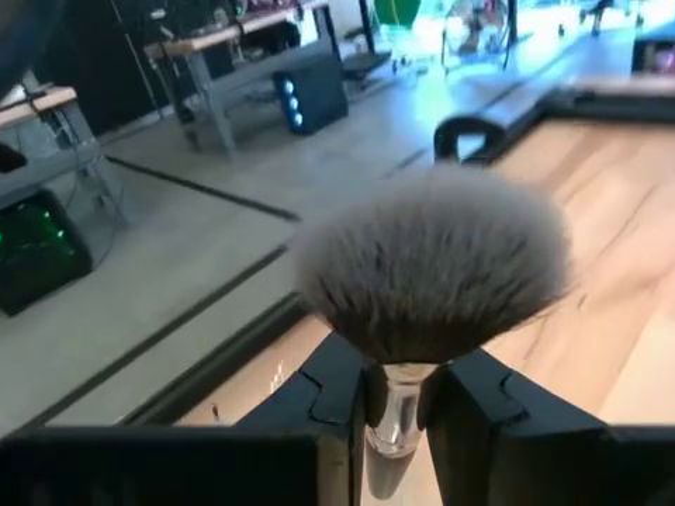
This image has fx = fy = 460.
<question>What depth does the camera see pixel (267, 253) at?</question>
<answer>Approx. 227.1 cm.</answer>
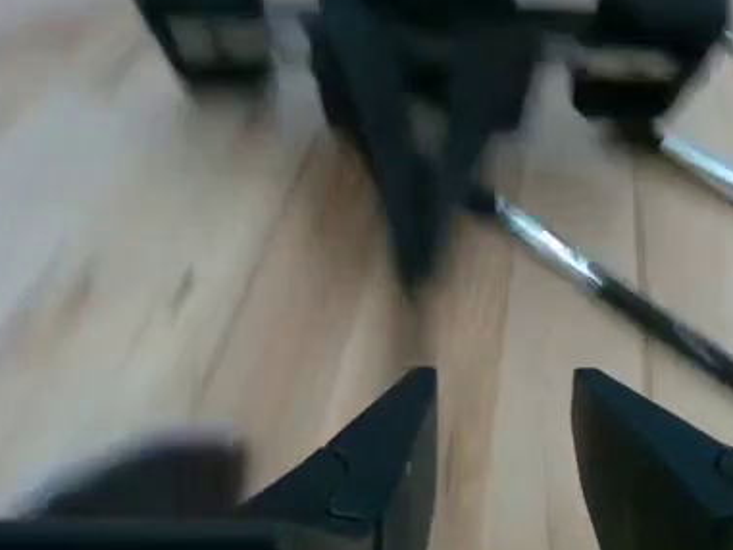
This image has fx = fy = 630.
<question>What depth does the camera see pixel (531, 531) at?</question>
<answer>Approx. 14.7 cm.</answer>
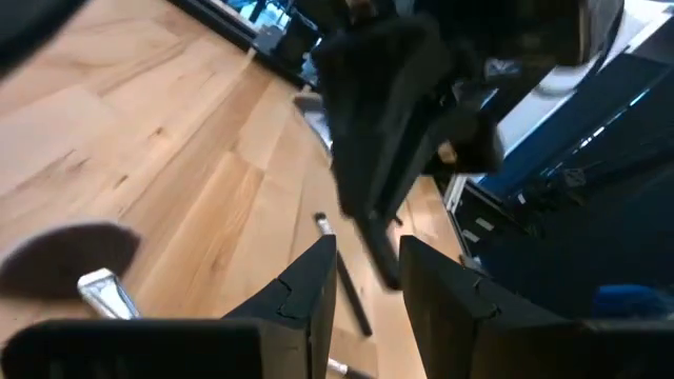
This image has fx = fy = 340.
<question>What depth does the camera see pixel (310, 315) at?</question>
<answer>Approx. 6.0 cm.</answer>
